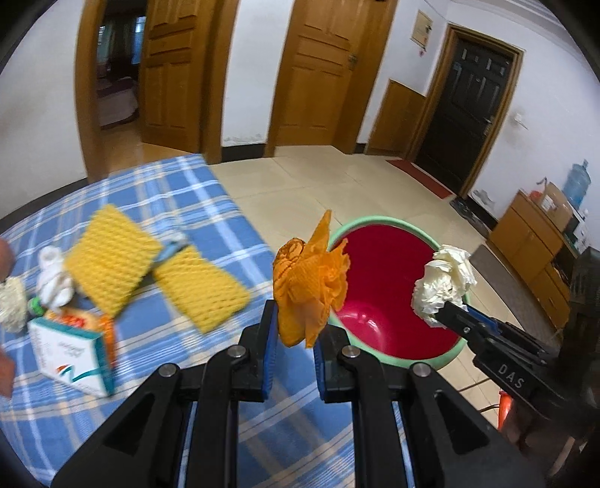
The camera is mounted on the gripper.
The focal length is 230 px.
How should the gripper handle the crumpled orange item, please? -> Pinch it gently but firmly, as it looks light and flimsy.
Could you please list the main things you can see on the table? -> Yellow textured pads, a white and teal box, and some crumpled white items.
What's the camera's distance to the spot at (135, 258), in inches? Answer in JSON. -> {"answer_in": 6.5}
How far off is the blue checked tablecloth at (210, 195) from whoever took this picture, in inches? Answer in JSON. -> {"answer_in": 11.8}
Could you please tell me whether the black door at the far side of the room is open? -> No, the black door is closed.
